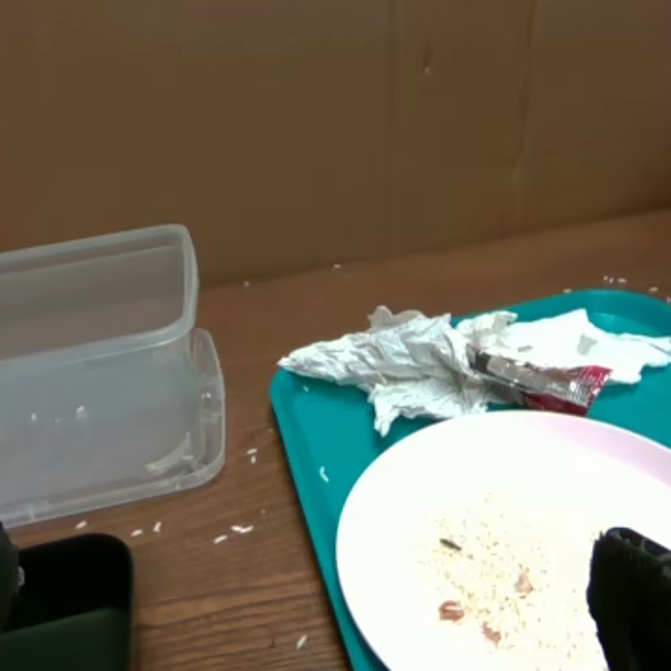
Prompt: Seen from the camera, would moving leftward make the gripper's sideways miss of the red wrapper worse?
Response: yes

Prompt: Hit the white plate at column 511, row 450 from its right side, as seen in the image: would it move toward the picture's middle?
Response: yes

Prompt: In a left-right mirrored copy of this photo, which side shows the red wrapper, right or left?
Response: left

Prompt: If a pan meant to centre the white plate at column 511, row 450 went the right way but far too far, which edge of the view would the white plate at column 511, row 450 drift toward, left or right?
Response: left

